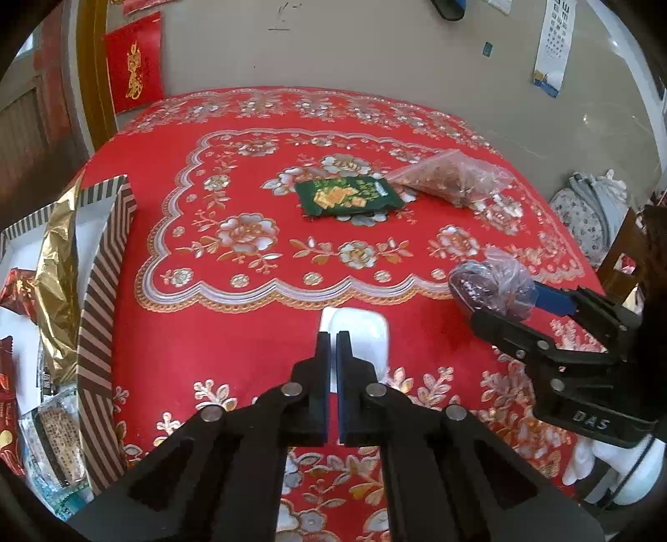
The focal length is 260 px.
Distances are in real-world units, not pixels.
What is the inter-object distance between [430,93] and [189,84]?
0.636 metres

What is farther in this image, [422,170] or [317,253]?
[422,170]

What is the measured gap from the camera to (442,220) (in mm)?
245

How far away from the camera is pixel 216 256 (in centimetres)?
17.3

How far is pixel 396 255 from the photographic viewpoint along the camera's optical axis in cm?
20.3

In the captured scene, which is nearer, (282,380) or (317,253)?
(282,380)

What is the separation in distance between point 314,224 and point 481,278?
0.134 metres

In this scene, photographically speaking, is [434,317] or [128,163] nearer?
[434,317]

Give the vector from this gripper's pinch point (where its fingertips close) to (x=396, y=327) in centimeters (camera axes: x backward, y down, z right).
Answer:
(-3.4, 0.0, 4.4)

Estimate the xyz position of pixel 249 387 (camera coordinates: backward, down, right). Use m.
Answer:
(-0.126, 0.061, -0.044)

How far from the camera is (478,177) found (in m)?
0.223

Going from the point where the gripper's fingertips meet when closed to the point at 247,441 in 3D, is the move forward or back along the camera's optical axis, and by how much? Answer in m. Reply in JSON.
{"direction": "back", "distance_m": 0.075}

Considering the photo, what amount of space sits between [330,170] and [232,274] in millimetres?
164

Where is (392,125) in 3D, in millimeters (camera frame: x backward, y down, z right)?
(-400, -272, 114)

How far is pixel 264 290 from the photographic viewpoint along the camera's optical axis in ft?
0.538

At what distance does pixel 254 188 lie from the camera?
0.226m

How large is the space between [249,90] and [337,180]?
43.8 cm

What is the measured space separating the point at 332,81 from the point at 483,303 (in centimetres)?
62.6

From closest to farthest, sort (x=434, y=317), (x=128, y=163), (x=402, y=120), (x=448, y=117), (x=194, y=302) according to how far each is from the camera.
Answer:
1. (x=194, y=302)
2. (x=434, y=317)
3. (x=128, y=163)
4. (x=402, y=120)
5. (x=448, y=117)

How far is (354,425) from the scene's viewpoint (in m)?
0.069

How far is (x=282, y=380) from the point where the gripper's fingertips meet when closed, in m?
0.036

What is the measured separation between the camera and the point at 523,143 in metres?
0.674

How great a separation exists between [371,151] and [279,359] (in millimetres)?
286

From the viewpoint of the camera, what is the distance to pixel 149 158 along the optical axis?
24.5 centimetres

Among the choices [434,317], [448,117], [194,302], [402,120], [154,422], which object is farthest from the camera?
[448,117]

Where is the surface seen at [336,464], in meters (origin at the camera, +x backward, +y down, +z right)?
(-0.108, 0.100, 0.003)

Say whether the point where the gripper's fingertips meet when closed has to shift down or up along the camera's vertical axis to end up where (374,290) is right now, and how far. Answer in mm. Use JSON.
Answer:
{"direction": "up", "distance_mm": 24}
